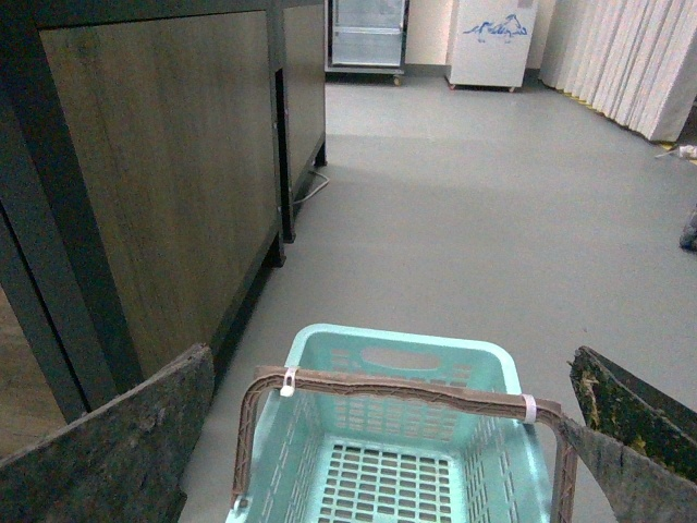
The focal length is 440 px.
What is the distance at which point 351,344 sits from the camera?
0.611 metres

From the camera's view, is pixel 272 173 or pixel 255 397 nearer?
pixel 255 397

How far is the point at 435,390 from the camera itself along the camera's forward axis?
36.2 cm

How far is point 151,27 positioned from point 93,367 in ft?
1.186

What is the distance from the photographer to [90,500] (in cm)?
6.7

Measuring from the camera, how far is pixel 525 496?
0.417m

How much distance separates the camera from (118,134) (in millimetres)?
416

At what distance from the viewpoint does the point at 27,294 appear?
0.391 metres

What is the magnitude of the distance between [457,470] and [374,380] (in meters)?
0.355

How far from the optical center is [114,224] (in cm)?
42.2

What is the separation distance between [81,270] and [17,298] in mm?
75

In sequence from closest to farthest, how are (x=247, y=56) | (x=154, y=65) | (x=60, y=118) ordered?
(x=60, y=118)
(x=154, y=65)
(x=247, y=56)

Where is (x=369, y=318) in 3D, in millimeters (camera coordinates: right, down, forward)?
(46, 110, 932)

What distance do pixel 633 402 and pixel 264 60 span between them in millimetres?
948

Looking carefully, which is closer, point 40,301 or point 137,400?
point 137,400

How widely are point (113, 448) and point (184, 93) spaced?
22.32 inches

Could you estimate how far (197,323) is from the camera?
64.3 cm

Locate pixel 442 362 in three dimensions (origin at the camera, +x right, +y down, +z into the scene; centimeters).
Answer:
(13.0, 13.0, 59.6)

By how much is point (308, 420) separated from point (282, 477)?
106 mm

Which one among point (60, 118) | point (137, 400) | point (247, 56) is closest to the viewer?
point (137, 400)

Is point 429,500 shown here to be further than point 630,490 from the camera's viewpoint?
Yes

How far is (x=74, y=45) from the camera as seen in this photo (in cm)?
35.0

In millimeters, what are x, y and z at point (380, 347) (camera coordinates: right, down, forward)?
(45, 110, 600)
